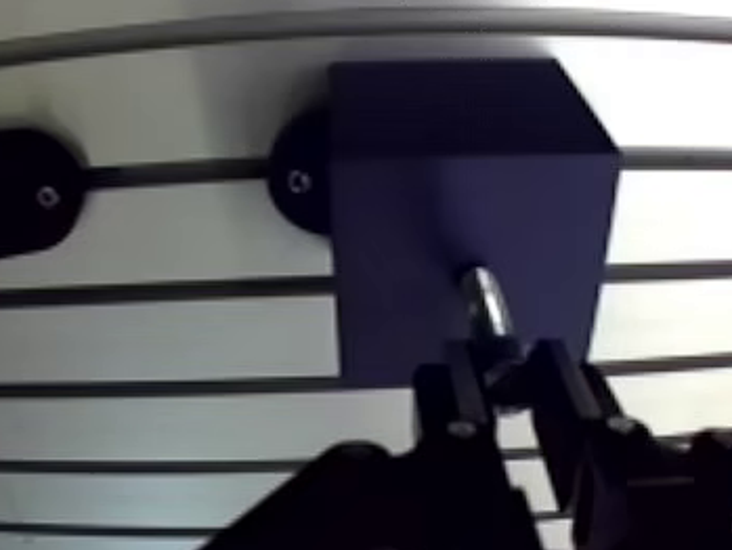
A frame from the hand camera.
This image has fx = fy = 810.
Is the spot at pixel <229, 345> nearer to the point the photo was taken from than the spot at pixel <682, 74>? (yes/no)
Answer: No
Tell me the distance from the viewpoint to the dark block at <464, 164>.
Answer: 19.6cm
Tell me the distance between the camera and the spot at pixel <527, 200>.
Answer: 20.2cm
